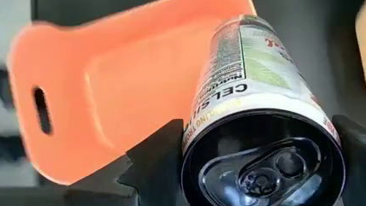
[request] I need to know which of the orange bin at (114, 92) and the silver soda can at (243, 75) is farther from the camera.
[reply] orange bin
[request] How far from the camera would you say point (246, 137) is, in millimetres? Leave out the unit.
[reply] 80
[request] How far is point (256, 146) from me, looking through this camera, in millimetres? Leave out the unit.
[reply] 81
